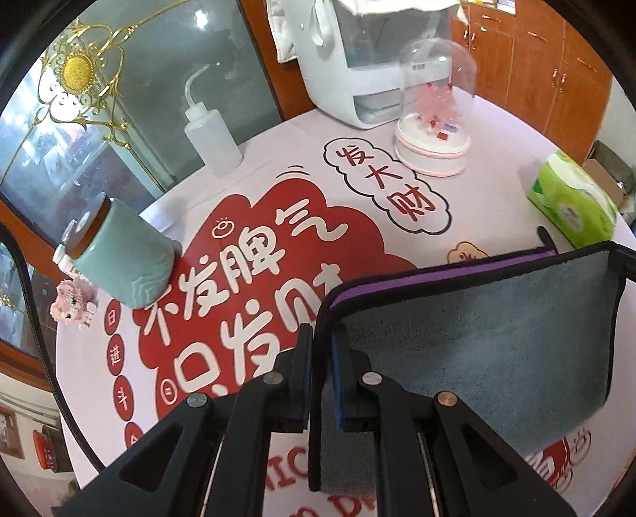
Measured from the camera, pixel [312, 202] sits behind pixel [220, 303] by 0.039m.
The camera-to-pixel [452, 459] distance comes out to 0.041m.
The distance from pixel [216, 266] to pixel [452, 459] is 0.284m.
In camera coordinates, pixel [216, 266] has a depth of 0.274m.
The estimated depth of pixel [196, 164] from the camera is 0.431m.
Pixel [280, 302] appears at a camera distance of 0.236m.
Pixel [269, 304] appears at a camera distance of 0.237m.
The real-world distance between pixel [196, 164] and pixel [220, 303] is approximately 0.346m.
